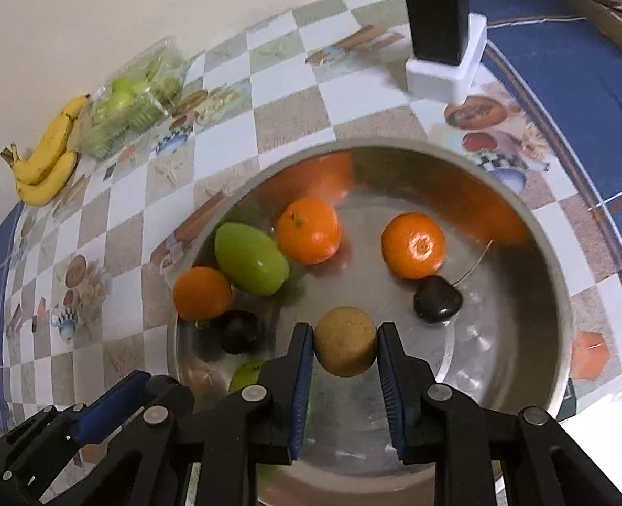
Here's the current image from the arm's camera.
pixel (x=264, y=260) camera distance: 19 cm.
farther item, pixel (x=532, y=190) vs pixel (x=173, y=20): Pixel (x=173, y=20).
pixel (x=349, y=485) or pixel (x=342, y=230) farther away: Pixel (x=342, y=230).
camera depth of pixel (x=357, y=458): 16 cm.
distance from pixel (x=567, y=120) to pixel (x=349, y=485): 31 cm.
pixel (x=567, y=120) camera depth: 18 cm.
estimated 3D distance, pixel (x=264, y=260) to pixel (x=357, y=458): 13 cm.
